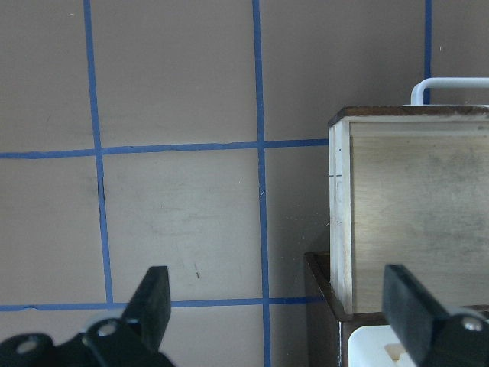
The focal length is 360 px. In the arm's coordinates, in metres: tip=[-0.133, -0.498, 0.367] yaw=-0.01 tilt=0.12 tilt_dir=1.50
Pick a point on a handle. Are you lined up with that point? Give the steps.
Handle: at (433, 82)
Going straight down, the gripper lands at: (262, 186)
Offset right in the picture ≈ 0.178 m
Offset up in the picture ≈ 0.121 m
Picture right, in the arm's axes = (cos(yaw), sin(yaw)) = (cos(-0.01), sin(-0.01)) = (1.000, -0.010)
Picture up, in the arm's axes = (-sin(yaw), cos(yaw)) = (0.010, 1.000)
Move = offset right · picture right + offset up · picture up = 0.178 · (1.000, -0.010) + 0.121 · (0.010, 1.000) = (0.179, 0.119) m
New position = tip + move = (-0.133, -0.498) + (0.179, 0.119) = (0.046, -0.379) m
Length of the move = √(0.179² + 0.119²) = 0.215 m
Lined up (within 0.02 m)? 0.215 ≥ 0.02, so no
